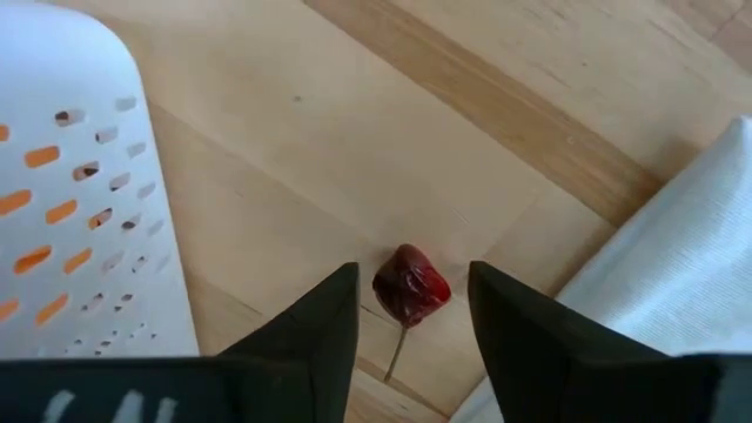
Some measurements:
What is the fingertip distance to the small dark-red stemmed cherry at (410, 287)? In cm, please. approx. 0.9 cm
